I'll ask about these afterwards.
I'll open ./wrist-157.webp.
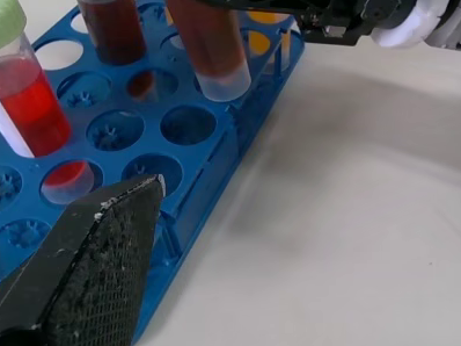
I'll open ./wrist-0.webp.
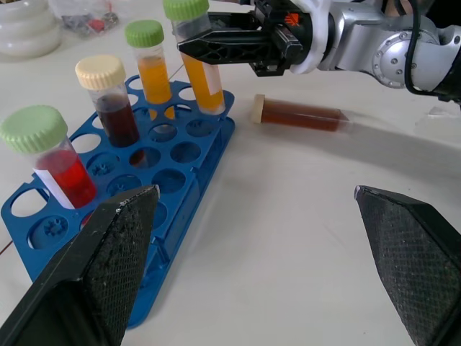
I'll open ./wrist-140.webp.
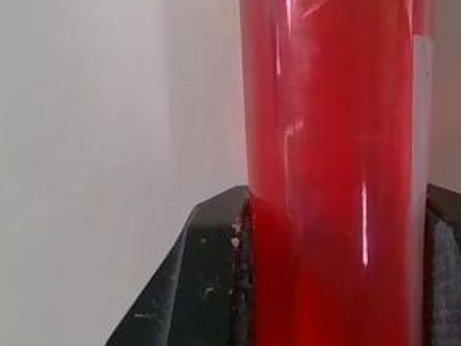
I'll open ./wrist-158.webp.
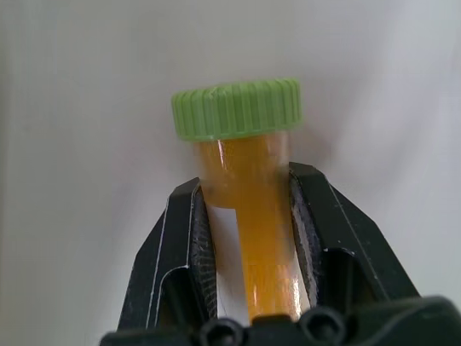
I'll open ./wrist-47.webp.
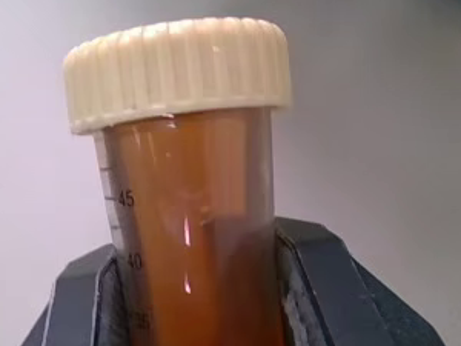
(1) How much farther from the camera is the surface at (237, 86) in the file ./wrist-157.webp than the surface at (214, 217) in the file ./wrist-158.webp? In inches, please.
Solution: 5.9
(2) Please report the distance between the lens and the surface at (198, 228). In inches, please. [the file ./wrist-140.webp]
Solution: 3.3
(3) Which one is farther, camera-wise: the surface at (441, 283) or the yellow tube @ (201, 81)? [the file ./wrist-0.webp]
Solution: yellow tube @ (201, 81)
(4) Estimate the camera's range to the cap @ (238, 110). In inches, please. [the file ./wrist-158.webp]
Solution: 3.0
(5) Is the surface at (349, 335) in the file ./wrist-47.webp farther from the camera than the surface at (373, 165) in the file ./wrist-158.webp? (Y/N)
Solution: N
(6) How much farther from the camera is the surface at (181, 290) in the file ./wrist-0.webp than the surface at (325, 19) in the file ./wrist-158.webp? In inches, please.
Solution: 4.9
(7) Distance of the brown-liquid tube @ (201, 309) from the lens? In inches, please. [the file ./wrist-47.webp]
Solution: 3.2
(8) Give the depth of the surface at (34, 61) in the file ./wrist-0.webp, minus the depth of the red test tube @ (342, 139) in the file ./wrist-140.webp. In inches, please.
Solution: 14.6
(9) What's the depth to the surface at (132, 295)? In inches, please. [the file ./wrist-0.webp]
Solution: 3.0
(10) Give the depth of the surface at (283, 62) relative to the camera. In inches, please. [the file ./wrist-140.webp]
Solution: 3.3
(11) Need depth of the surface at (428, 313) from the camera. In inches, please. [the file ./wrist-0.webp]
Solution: 2.6
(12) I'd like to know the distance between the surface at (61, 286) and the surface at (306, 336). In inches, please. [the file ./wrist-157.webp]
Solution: 6.7
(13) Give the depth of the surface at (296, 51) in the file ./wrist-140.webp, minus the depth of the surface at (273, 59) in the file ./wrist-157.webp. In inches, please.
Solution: -8.0
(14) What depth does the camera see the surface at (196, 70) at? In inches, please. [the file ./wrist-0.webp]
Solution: 10.0
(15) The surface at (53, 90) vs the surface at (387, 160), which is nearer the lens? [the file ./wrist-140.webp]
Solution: surface at (387, 160)
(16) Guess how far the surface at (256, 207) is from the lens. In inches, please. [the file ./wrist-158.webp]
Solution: 3.3
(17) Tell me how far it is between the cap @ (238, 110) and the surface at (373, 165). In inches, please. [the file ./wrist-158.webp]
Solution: 2.1
